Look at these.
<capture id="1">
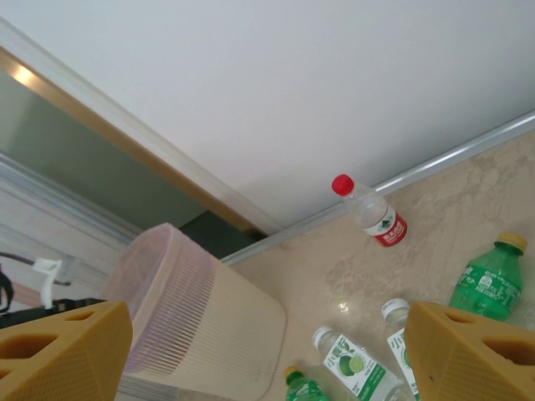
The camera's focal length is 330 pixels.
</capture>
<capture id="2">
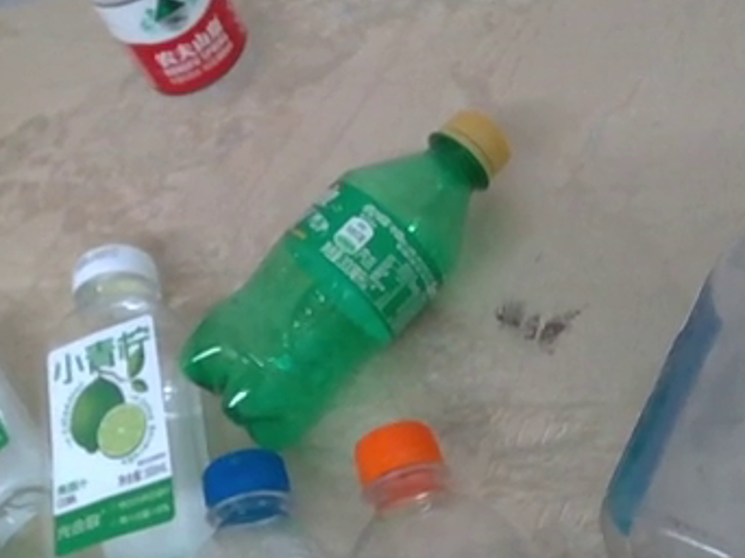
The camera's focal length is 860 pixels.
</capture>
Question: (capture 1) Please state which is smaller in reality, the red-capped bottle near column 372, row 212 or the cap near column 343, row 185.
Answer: The cap

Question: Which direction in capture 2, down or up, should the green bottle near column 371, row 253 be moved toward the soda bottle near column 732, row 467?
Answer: Down

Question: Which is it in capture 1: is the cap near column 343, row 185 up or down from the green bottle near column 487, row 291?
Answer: Up

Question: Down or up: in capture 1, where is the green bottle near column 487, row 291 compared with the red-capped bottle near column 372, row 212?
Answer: Down

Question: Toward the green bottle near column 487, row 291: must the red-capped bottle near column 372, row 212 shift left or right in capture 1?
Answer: Right

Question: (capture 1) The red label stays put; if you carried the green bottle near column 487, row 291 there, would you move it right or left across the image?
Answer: Left

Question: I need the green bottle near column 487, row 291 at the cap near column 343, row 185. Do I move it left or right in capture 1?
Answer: Left

